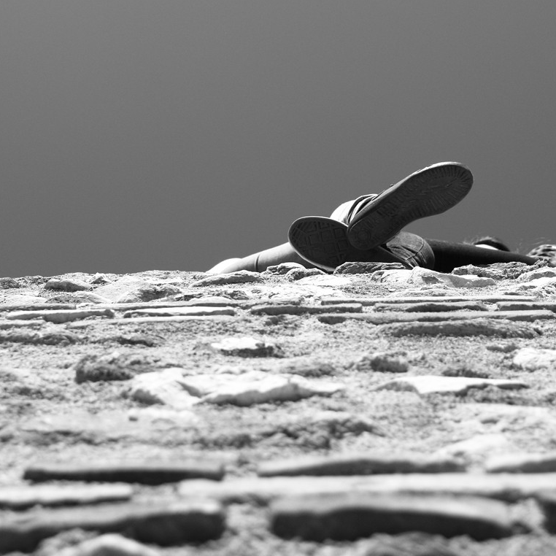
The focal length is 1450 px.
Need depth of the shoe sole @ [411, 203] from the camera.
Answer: 2.778 m
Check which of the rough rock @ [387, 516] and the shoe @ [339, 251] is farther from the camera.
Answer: The shoe
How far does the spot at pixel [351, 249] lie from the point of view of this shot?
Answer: 2.825 m
